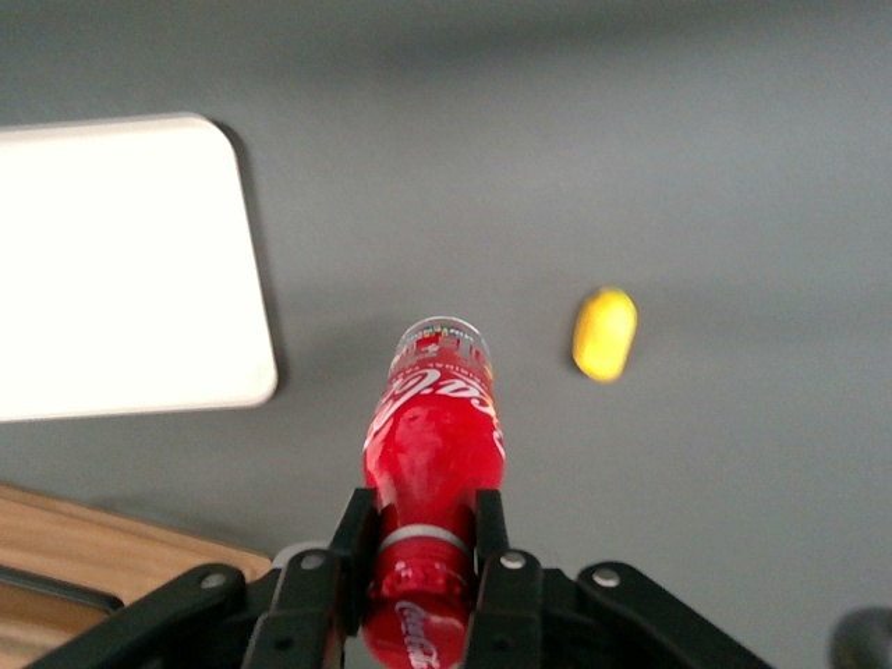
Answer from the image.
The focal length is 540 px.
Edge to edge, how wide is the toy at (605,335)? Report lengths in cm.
5.4 centimetres

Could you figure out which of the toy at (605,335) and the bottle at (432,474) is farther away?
the toy

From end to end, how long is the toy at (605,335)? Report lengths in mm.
85 millimetres

